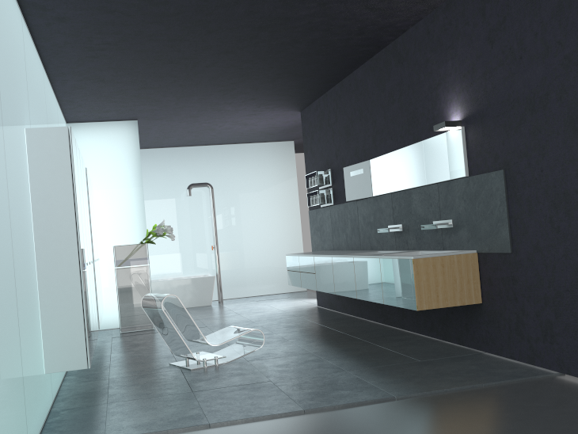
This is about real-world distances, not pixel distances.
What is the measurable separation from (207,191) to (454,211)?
32.9 ft

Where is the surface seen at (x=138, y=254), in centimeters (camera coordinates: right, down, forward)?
(-258, 65, 1205)

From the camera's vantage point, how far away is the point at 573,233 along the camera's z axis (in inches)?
229

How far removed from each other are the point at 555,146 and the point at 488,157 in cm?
110

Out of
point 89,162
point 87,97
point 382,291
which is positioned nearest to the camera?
point 382,291

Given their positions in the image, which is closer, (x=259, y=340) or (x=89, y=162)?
(x=259, y=340)

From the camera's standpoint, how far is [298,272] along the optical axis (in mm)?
11822

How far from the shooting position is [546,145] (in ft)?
19.9

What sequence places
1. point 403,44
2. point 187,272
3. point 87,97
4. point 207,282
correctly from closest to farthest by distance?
1. point 403,44
2. point 87,97
3. point 207,282
4. point 187,272

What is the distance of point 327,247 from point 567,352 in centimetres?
681

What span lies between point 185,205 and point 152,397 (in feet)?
34.8

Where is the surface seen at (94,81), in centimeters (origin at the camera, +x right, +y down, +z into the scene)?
(-271, -189, 979)

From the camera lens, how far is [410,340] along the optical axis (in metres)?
8.61

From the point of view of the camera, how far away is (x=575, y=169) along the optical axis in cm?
572

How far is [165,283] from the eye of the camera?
15525mm

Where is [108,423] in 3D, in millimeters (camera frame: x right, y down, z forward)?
(-1476, 1690, 5721)

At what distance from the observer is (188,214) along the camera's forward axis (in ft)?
55.5

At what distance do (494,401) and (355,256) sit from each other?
365 centimetres

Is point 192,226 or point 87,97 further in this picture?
point 192,226

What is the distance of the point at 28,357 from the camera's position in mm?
5294

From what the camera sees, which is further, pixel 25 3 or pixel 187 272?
pixel 187 272

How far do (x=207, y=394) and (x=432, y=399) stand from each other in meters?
2.10

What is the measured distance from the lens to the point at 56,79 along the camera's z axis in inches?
375
